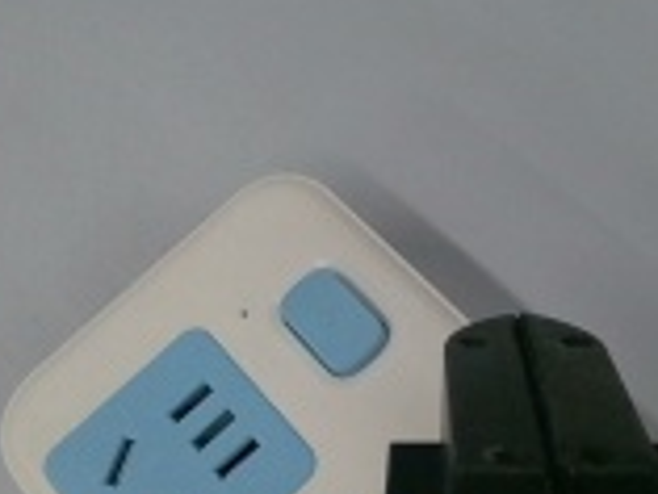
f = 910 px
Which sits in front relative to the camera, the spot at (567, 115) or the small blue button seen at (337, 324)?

The small blue button seen at (337, 324).

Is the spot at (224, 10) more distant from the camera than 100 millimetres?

Yep.

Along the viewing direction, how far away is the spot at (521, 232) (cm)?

Approximately 17.5 centimetres.

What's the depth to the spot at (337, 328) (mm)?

Approximately 144 millimetres.

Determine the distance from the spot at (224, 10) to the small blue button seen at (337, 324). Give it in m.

Approximately 0.105 metres.

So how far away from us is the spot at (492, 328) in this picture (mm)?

Approximately 107 millimetres.

